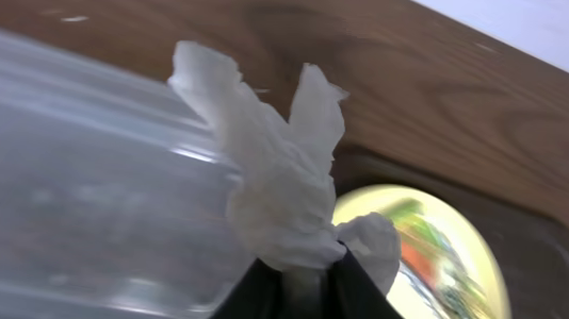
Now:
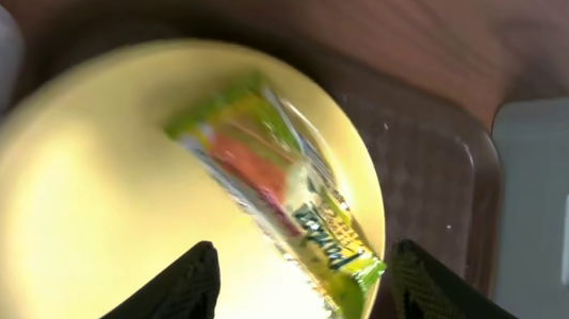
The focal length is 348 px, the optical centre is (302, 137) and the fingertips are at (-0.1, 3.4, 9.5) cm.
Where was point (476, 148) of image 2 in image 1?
out of view
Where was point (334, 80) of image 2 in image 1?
[459, 202]
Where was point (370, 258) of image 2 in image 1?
out of view
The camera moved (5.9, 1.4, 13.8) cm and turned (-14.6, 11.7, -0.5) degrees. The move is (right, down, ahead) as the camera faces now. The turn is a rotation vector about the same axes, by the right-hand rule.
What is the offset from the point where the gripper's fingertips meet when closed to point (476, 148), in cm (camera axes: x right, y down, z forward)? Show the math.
Same point in image 1: out of view, so can't triangulate
Depth by eye ≈ 25.6 cm
Right of the camera ≈ 13.0 cm
Down from the camera ≈ 0.8 cm
From the fingertips = (right, down, depth) − fingertips = (13.0, 0.8, 25.6) − (-0.1, 3.4, 9.5) = (13.1, -2.6, 16.1) cm
Between the fingers? no
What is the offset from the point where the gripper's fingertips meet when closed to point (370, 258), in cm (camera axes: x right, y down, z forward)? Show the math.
Same point in image 1: out of view, so can't triangulate
Depth by eye ≈ 18.4 cm
Right of the camera = (x − centre x) × depth ÷ focal length = (370 − 302) × 18.4 ÷ 348 = 3.6 cm
Down from the camera = (y − centre y) × depth ÷ focal length = (258 − 137) × 18.4 ÷ 348 = 6.4 cm
From the fingertips = (right, down, depth) − fingertips = (3.6, 6.4, 18.4) − (-0.1, 3.4, 9.5) = (3.7, 3.0, 8.9) cm
Between the fingers? no
